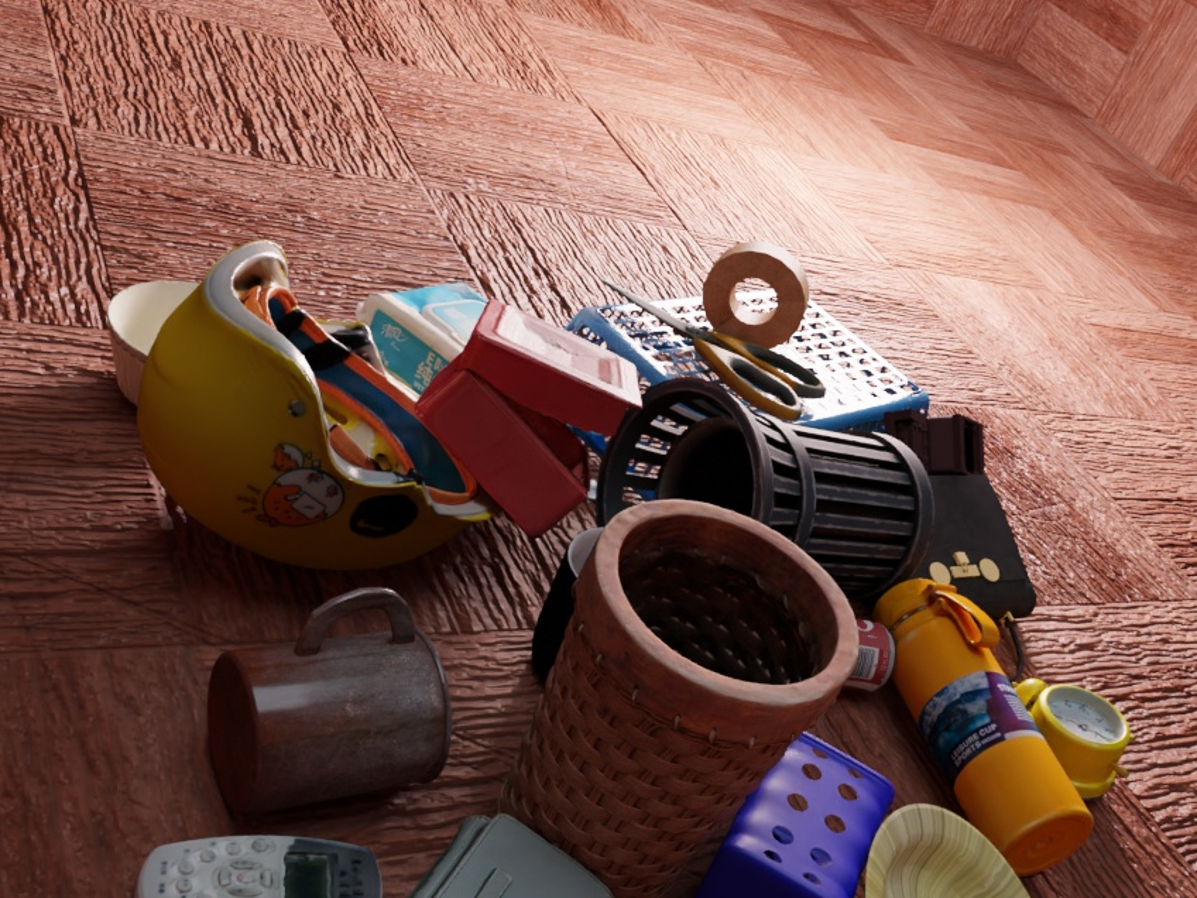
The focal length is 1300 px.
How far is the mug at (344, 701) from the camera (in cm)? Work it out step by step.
Opposite edges: (207, 732), (445, 675)
Real span across the line of sight ~ 13.3 cm
Span in the image = sqrt((445 - 207)**2 + (732 - 675)**2) = 245 px
Distance = focal length * real span / span in the image = 1300 * 13.3 / 245 = 70.6 cm
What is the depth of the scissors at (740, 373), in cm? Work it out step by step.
Opposite edges: (602, 282), (825, 393)
Real span across the line of sight ~ 21.7 cm
Span in the image = sqrt((825 - 602)**2 + (393 - 282)**2) = 249 px
Distance = focal length * real span / span in the image = 1300 * 21.7 / 249 = 113.3 cm
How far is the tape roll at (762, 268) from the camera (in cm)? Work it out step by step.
Opposite edges: (702, 295), (809, 295)
Real span across the line of sight ~ 9.6 cm
Span in the image = 809 - 702 = 107 px
Distance = focal length * real span / span in the image = 1300 * 9.6 / 107 = 116.6 cm
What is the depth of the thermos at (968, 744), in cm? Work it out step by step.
Opposite edges: (910, 581), (1051, 866)
Real span across the line of sight ~ 23.5 cm
Span in the image = sqrt((1051 - 910)**2 + (866 - 581)**2) = 318 px
Distance = focal length * real span / span in the image = 1300 * 23.5 / 318 = 96.1 cm
